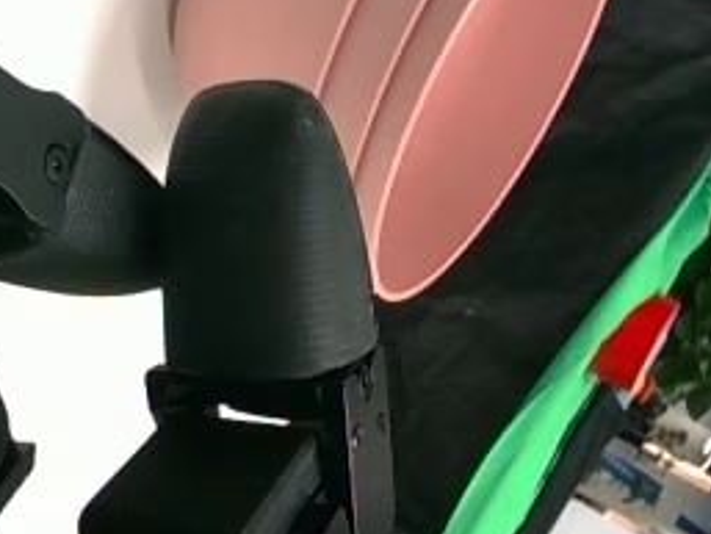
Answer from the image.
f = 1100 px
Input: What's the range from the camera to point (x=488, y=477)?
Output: 92.1 cm.
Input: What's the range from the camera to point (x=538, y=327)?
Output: 92.3 cm.
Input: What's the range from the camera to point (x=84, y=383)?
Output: 33.9 cm.
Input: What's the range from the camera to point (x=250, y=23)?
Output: 26.5 cm.
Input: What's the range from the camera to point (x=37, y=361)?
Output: 30.4 cm.
